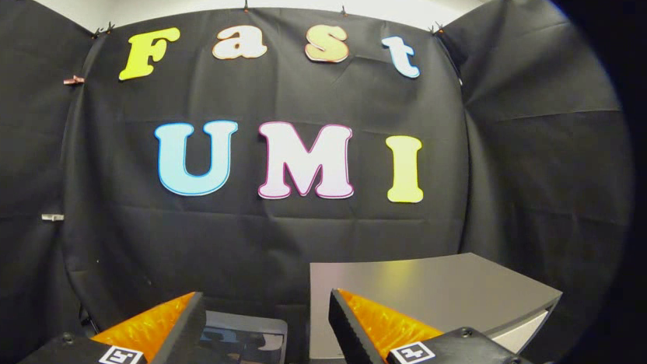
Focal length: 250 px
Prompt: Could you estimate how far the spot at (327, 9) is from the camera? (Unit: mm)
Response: 1043 mm or so.

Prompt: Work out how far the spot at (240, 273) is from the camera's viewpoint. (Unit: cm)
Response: About 86 cm.

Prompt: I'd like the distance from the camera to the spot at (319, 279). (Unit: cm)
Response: 40 cm, roughly.

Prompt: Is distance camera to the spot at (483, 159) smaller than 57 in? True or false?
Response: true

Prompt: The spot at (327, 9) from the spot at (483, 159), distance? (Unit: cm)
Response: About 111 cm apart.

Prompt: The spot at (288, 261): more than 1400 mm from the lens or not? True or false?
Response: false

